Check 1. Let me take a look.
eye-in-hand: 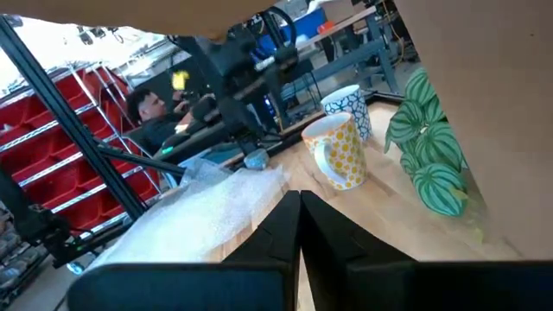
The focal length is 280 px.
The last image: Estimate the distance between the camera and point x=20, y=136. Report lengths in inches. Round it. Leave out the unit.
84
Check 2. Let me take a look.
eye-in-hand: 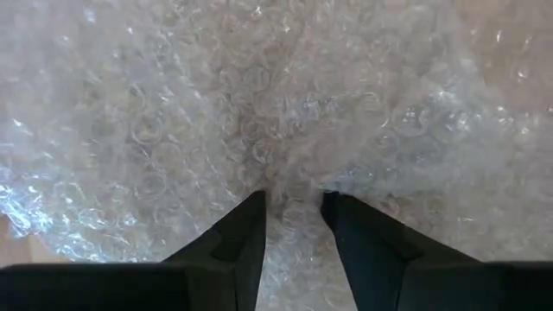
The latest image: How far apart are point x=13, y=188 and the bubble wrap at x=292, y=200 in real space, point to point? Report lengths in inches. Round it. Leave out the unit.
4
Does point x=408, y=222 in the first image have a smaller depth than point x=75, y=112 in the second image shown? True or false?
false
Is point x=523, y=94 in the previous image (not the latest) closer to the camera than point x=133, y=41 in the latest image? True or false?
false
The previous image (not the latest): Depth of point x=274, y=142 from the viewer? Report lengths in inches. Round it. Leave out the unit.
29
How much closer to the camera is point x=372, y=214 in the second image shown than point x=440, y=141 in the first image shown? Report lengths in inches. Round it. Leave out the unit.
9
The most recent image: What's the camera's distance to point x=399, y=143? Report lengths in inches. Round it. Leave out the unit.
4
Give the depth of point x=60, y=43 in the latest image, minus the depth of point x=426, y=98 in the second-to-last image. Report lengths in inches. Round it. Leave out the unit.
-9
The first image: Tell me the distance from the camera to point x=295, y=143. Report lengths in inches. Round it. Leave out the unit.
27
